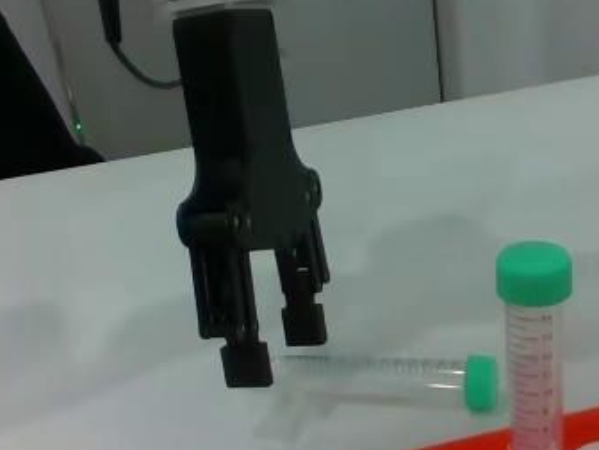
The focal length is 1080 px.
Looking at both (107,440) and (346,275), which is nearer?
(107,440)

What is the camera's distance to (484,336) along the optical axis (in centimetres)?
53.5

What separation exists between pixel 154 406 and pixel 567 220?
0.928 feet

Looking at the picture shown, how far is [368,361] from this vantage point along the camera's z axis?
0.520 meters

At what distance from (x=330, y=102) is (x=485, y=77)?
0.342 metres

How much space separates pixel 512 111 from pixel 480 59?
0.947 metres

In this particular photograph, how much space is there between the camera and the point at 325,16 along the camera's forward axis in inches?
75.69

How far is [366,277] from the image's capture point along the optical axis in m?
0.605

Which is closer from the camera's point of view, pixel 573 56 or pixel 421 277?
pixel 421 277

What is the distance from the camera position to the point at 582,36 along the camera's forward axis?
138.8 cm

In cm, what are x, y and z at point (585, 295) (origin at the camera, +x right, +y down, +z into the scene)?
(15.0, 3.7, 56.1)

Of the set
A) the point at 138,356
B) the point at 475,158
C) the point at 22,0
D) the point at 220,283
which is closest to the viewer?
the point at 220,283

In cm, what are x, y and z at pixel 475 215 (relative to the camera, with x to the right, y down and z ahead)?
(10.9, -0.6, 66.6)

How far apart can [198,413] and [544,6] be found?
1124 mm

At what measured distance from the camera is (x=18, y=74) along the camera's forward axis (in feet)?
4.453

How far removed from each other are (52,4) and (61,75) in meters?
0.126

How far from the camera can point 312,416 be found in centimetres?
48.6

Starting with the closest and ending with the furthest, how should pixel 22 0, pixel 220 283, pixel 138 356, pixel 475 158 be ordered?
pixel 220 283, pixel 138 356, pixel 475 158, pixel 22 0

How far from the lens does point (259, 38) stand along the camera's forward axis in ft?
1.404

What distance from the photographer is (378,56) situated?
1961mm

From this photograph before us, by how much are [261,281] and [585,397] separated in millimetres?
207

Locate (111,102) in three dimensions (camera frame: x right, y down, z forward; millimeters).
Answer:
(-337, -219, 1957)
